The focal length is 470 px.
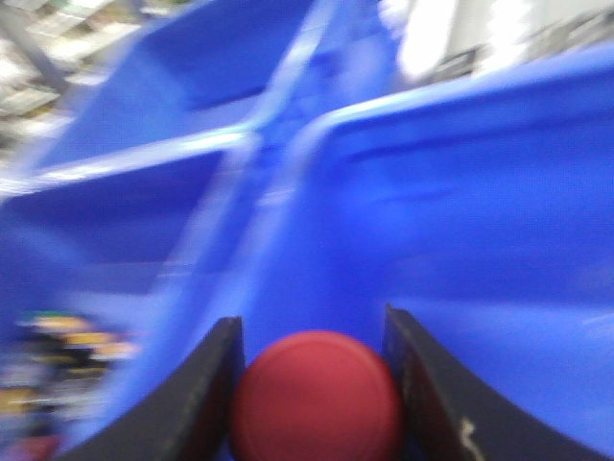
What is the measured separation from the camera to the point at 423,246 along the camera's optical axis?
0.378 meters

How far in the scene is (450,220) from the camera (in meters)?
0.343

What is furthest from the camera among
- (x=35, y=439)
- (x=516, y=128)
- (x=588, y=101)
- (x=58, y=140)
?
(x=58, y=140)

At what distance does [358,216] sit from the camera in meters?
0.354

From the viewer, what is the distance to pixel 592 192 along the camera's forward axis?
0.930 ft

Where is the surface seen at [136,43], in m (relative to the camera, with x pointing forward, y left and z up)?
(0.732, 0.269, 0.273)

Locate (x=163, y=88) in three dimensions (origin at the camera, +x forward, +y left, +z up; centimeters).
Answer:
(77.6, 24.2, 21.6)

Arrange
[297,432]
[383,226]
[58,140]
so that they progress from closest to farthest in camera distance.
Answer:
1. [297,432]
2. [383,226]
3. [58,140]

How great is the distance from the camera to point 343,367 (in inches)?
3.71

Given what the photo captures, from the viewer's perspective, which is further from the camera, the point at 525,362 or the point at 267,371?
the point at 525,362

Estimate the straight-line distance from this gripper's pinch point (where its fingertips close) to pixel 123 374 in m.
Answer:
0.190

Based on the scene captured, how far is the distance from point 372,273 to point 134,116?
51.7 cm

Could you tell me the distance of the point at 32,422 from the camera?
1.524 feet

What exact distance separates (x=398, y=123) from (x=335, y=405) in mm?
224

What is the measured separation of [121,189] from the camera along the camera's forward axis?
1.517 ft

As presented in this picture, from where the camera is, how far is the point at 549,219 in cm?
31.3

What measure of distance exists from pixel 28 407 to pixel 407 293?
1.302ft

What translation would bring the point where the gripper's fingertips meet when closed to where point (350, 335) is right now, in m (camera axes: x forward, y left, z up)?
(0.229, -0.029, -0.053)

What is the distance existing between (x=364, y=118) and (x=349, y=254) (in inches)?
4.11

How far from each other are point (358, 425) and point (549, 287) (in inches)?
11.33

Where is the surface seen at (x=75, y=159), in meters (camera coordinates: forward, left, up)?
(0.648, 0.322, 0.083)

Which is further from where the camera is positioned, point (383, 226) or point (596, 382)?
point (383, 226)

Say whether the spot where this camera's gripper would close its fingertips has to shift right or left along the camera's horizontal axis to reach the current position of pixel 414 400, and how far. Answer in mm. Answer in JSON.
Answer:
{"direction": "right", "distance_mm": 19}

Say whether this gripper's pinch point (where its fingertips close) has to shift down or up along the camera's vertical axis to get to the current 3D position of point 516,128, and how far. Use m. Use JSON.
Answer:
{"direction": "up", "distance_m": 0.083}

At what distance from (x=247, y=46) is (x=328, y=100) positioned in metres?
0.290

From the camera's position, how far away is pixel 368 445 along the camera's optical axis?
8.5cm

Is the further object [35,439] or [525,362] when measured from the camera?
[35,439]
